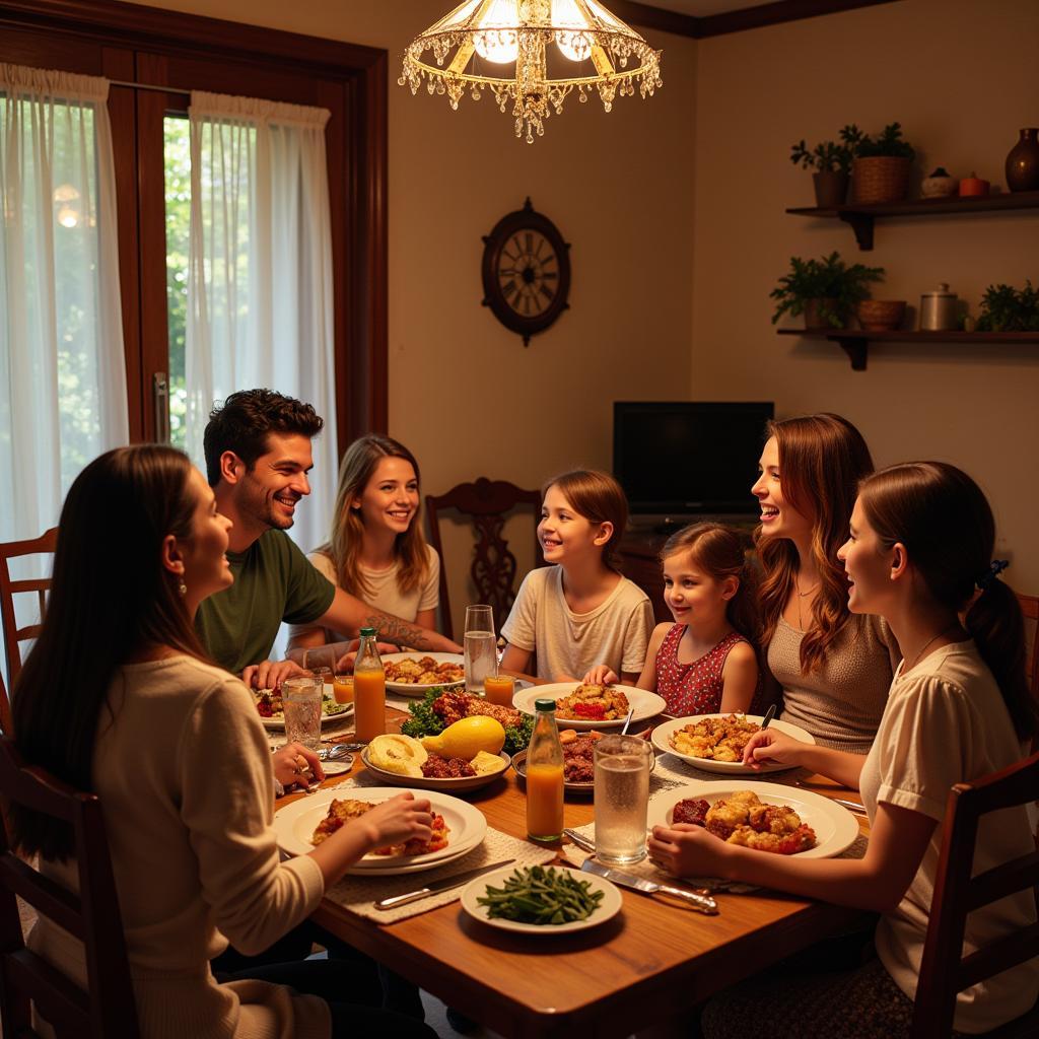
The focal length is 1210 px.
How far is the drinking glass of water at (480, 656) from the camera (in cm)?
235.9
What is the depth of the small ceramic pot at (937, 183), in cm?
417.6
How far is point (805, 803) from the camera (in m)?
1.73
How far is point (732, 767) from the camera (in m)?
2.06
